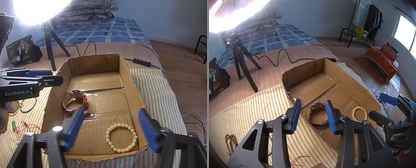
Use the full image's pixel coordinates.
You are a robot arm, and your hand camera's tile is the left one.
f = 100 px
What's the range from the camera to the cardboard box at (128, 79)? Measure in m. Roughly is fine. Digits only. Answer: 0.24
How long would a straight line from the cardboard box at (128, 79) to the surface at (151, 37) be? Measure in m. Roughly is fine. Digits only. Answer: 1.57
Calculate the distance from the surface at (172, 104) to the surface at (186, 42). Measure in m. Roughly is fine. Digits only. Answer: 1.84
